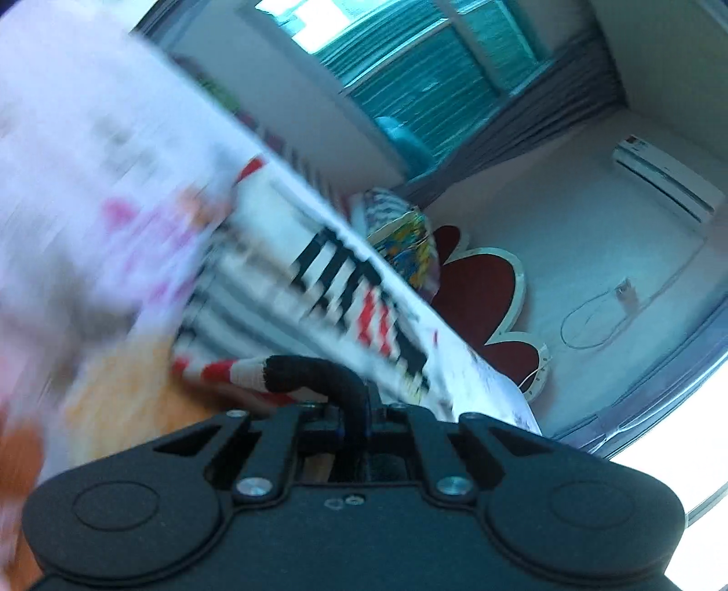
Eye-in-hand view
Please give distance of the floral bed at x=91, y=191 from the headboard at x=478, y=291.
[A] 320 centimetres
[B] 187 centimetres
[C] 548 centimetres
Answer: [B] 187 centimetres
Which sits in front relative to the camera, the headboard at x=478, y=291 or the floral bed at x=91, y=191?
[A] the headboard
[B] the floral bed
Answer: [B] the floral bed
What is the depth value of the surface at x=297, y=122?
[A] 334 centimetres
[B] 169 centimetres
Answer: [B] 169 centimetres
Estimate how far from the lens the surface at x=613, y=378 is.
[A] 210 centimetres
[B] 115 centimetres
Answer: [B] 115 centimetres
